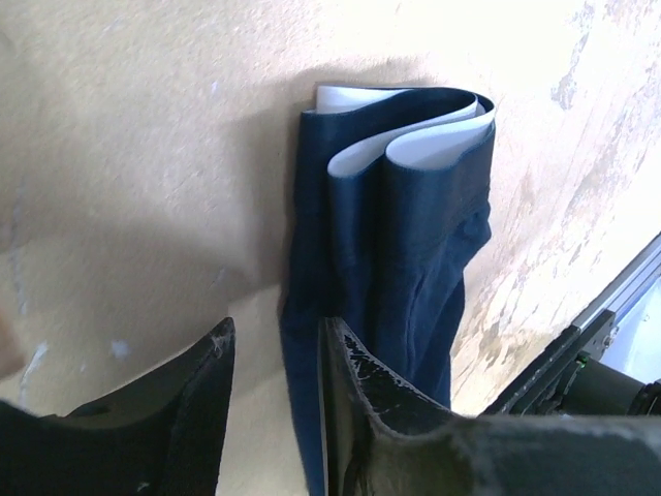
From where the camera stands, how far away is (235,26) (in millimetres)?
120

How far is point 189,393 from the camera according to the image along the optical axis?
85 mm

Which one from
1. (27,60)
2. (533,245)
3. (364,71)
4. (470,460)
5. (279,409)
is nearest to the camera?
(470,460)

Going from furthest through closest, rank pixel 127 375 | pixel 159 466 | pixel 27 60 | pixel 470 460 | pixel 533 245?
pixel 533 245 > pixel 127 375 > pixel 27 60 > pixel 159 466 > pixel 470 460

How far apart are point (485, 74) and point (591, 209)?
0.720ft

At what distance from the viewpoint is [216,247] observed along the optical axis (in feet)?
0.461

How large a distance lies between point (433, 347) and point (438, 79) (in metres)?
0.121

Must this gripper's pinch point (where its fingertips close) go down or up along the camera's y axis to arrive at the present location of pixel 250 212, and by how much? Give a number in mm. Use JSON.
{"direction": "up", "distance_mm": 38}

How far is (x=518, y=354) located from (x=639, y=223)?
23.7 cm

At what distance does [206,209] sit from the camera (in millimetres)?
133

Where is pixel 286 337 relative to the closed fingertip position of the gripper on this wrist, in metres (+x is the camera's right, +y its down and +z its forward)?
(-0.002, 0.008, 0.024)

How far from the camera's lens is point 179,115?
11.8cm

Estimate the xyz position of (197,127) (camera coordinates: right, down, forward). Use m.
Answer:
(-0.037, -0.034, 0.123)

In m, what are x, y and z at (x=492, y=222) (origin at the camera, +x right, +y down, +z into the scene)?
(0.093, -0.015, 0.261)

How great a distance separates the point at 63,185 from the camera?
0.105 metres

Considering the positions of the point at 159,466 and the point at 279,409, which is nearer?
the point at 159,466

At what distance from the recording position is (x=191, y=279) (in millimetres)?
138

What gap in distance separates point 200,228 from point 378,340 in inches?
3.01

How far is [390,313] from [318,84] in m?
0.082

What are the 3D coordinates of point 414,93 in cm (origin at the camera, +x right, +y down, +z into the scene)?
(3.0, -5.5, 16.0)

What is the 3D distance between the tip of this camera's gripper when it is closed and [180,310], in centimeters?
3.5

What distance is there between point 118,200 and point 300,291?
7.2 cm

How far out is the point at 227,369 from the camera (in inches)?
5.01

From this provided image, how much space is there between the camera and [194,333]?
5.77 inches

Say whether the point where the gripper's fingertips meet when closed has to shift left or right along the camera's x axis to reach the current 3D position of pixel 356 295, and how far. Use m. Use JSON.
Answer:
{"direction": "right", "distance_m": 0.024}

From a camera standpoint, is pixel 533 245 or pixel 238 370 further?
pixel 533 245

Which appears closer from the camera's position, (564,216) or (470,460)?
(470,460)
